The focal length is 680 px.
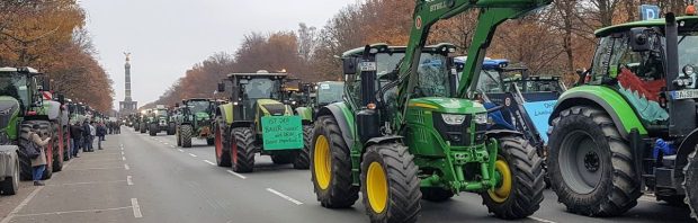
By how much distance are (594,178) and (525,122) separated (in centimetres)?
376

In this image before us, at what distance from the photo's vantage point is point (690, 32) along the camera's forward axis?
8172mm

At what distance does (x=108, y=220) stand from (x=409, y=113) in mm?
4457

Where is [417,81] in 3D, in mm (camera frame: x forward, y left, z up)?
(8930, -900, 394)

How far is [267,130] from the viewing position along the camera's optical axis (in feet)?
52.1

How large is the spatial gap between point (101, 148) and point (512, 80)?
24.3 metres

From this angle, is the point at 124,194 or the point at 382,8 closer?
the point at 124,194

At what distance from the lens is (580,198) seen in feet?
28.5

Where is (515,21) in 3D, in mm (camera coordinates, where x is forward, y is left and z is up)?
(28797, -7080, 3816)

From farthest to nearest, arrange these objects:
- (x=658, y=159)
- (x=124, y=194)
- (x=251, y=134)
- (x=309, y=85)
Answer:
(x=309, y=85), (x=251, y=134), (x=124, y=194), (x=658, y=159)

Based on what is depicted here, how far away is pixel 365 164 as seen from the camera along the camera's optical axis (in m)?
8.22

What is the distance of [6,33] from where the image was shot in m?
20.0

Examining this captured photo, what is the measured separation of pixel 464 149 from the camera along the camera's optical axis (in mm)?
7934

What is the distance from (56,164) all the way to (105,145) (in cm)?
1959

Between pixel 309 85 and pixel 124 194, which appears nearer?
pixel 124 194

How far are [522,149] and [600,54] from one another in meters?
2.04

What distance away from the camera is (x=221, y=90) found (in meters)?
19.0

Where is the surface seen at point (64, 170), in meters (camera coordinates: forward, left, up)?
(18.67, 7.86, -1.63)

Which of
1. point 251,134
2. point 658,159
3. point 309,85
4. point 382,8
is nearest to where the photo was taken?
point 658,159

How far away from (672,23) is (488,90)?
7.24 meters

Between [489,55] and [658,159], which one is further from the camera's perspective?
[489,55]

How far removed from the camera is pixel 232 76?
60.5 feet

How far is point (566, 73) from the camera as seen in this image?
99.6 ft
